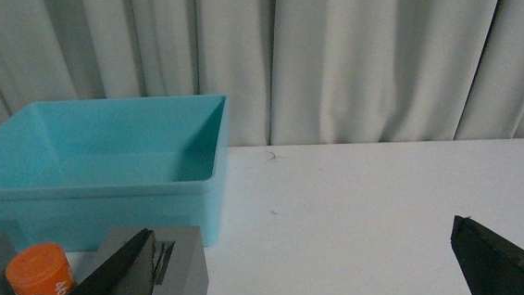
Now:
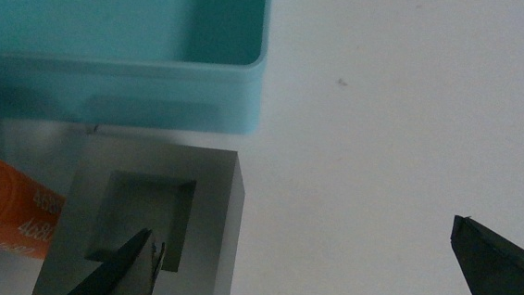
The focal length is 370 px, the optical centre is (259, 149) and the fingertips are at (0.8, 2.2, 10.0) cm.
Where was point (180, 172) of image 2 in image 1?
[165, 237]
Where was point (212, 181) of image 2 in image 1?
[184, 241]
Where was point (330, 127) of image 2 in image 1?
[268, 237]
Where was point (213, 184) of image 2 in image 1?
[185, 243]
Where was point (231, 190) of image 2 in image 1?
[195, 246]
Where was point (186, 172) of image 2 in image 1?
[169, 237]
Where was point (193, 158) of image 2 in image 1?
[173, 231]
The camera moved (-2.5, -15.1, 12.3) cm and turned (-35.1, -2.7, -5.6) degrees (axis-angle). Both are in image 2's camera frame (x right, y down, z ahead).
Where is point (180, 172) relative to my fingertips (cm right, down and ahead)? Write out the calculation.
Match in image 1: (165, 237)
Lens distortion: small
Without the rotation = (165, 237) rotated by (35.1, 2.7, 5.6) degrees = (183, -7)
Parallax in y = -7 - 172 = -179 px
Pixels from centre = -7 - 149 = -156 px
Depth = (focal length * move down - pixels from centre * move ahead) / parallax = (370 * (-15.1) - (-156) * 12.3) / (-179) = (-5587 - (-1918.8)) / (-179) = -3668.2 / (-179) = 20.5 cm
Right of the camera = (x - centre x) * depth / focal length = (180 - 259) * 20.5 / 370 = -4.4 cm
Down from the camera = (y - centre y) * depth / focal length = (172 - 149) * 20.5 / 370 = 1.3 cm
Offset = (right, down, depth) - fingertips = (-4.4, 1.3, 20.5) - (0.8, 2.2, 10.0) = (-5.2, -0.9, 10.5) cm
Between the fingers? no
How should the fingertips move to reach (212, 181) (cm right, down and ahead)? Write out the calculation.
Match in image 1: (184, 241)
Lens distortion: small
Without the rotation = (184, 241) rotated by (35.1, 2.7, 5.6) degrees = (202, -1)
Parallax in y = -1 - 181 = -182 px
Pixels from centre = -1 - 149 = -150 px
Depth = (focal length * move down - pixels from centre * move ahead) / parallax = (370 * (-15.1) - (-150) * 12.3) / (-182) = (-5587 - (-1845)) / (-182) = -3742 / (-182) = 20.6 cm
Right of the camera = (x - centre x) * depth / focal length = (212 - 259) * 20.6 / 370 = -2.6 cm
Down from the camera = (y - centre y) * depth / focal length = (181 - 149) * 20.6 / 370 = 1.8 cm
Offset = (right, down, depth) - fingertips = (-2.6, 1.8, 20.6) - (0.8, 2.2, 10.0) = (-3.4, -0.4, 10.6) cm
Between the fingers? no
